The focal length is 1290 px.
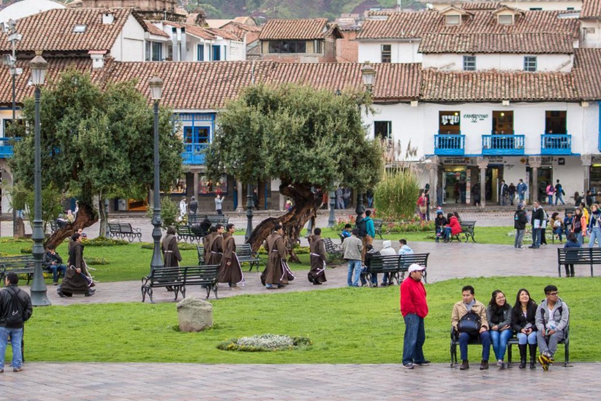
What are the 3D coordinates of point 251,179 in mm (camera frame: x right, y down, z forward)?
(-1306, -552, 34066)

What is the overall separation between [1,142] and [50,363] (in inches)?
1650

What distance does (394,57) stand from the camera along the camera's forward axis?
71.7m

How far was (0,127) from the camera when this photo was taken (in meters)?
58.0

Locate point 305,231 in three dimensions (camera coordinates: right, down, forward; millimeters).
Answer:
(152, 986, 41322)

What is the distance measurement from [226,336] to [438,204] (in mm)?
37875

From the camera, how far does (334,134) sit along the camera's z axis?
3319 centimetres

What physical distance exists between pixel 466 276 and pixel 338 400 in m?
13.9

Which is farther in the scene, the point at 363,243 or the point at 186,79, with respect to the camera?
the point at 186,79

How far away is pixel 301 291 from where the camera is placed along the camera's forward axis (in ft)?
86.6

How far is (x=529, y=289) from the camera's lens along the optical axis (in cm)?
2471

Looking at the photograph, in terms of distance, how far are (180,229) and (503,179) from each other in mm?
20112

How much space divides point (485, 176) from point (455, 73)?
485 cm

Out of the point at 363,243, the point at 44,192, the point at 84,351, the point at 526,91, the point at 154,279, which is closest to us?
the point at 84,351

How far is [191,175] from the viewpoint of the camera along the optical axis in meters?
57.5

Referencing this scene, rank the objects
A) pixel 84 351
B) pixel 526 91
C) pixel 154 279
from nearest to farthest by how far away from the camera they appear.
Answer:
pixel 84 351
pixel 154 279
pixel 526 91

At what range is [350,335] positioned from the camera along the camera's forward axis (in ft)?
64.8

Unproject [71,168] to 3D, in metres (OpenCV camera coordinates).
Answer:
(-5.88, -0.83, 33.07)

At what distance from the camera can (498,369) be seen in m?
16.6

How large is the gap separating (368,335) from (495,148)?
124 ft

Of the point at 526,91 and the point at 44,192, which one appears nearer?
the point at 44,192

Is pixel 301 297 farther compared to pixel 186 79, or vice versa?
pixel 186 79

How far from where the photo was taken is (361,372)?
54.2ft
